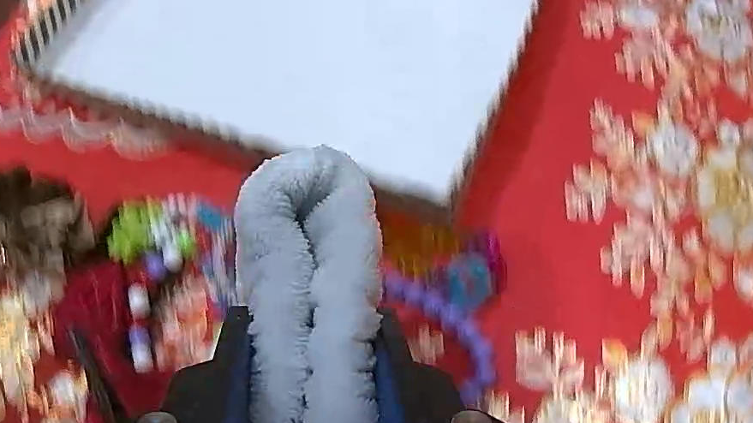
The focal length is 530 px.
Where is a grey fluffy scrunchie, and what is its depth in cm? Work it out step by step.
Pixel: (307, 233)
Edges: (250, 331), (377, 328)
Size in pixels = sqrt((377 - 250)^2 + (331 - 328)^2) = 127 px
Physical size ≈ 2.6 cm
Distance from the camera = focal length * physical size / size in pixels = 530 * 2.6 / 127 = 10.9 cm
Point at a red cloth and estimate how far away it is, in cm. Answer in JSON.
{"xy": [707, 182], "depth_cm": 18.8}
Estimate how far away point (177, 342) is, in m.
0.24
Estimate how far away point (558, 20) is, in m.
0.25
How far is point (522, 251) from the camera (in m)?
0.21
